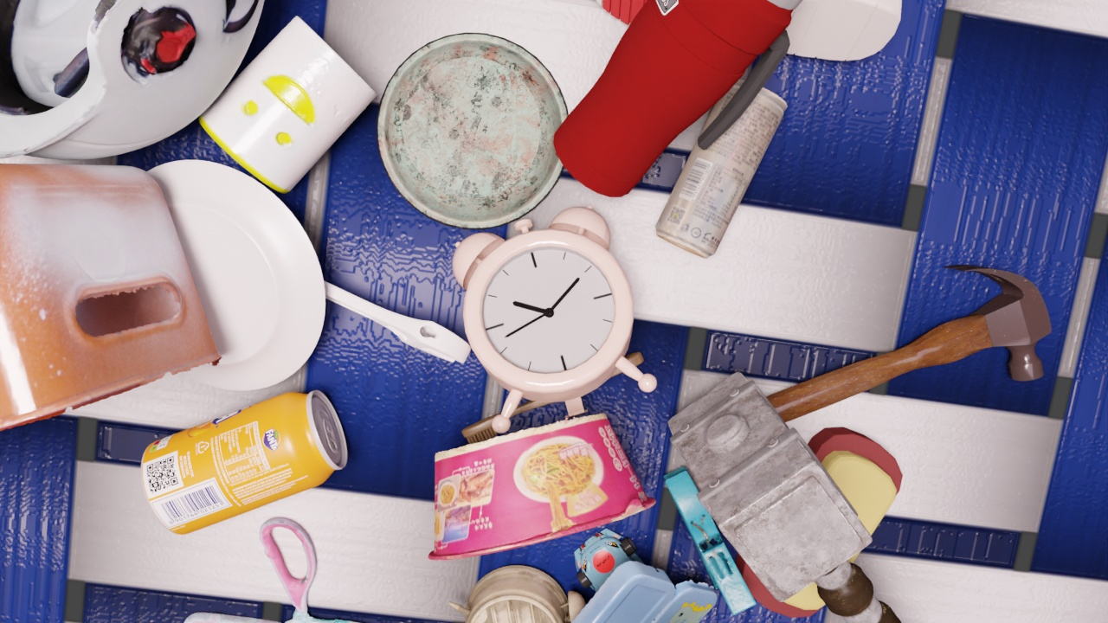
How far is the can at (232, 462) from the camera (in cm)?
63.6
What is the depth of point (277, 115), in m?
0.561
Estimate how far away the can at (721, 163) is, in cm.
63.9
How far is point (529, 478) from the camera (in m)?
0.576
